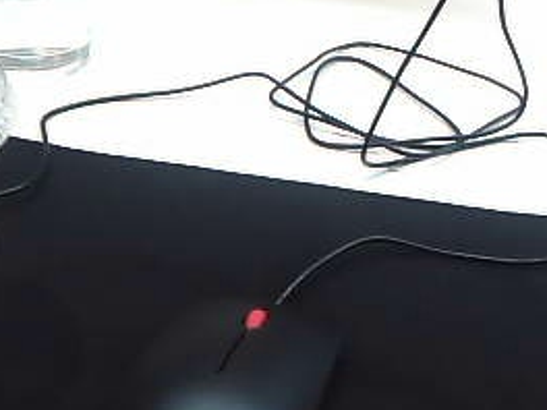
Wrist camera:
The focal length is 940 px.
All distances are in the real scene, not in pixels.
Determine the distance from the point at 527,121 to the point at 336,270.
0.18 m

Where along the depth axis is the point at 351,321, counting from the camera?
0.35 m

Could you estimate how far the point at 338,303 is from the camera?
0.35 m

